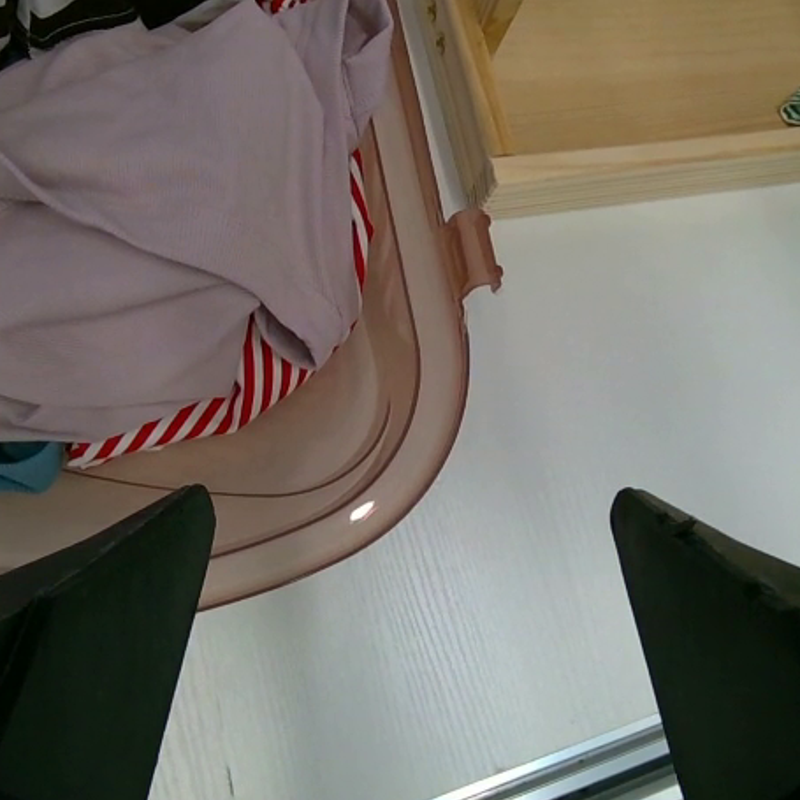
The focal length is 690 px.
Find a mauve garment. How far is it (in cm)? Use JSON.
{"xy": [81, 222], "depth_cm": 26.2}
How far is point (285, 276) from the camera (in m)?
0.307
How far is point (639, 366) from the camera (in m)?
0.437
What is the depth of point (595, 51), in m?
0.474
